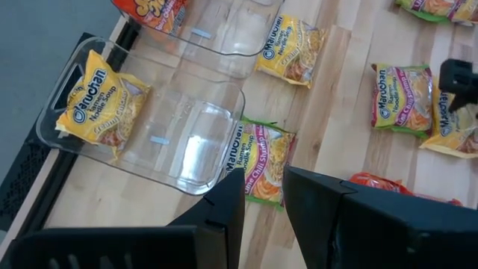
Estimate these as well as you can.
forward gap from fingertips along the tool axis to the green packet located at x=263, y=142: 29 cm
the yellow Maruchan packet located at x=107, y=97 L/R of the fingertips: left
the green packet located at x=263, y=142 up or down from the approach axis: down
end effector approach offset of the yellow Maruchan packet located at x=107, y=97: 26 cm
